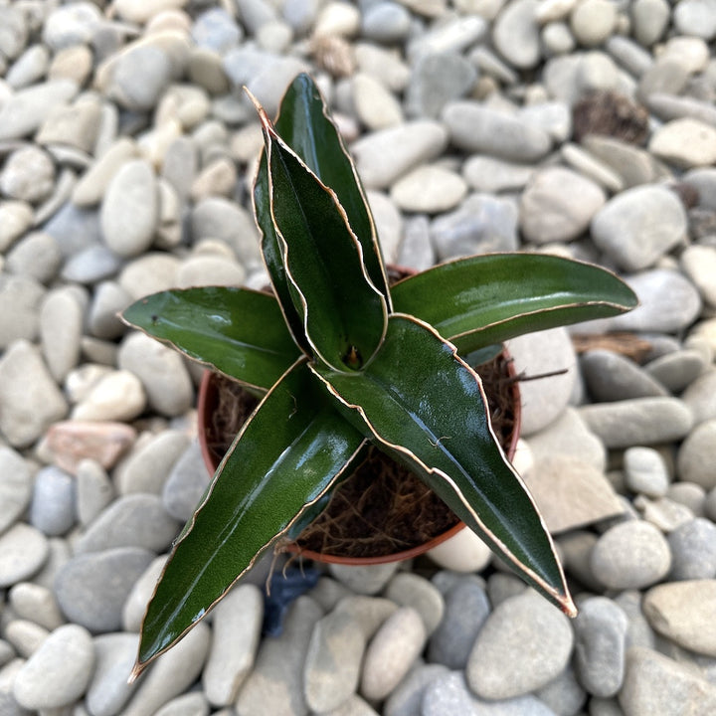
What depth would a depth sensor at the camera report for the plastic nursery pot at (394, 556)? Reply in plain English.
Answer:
28 cm.
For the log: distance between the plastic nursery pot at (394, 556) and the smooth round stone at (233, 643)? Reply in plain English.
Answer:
roughly 7 cm
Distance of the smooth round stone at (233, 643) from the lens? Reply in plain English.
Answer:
That's 31 cm.
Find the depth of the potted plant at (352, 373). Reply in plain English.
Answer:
About 24 cm.
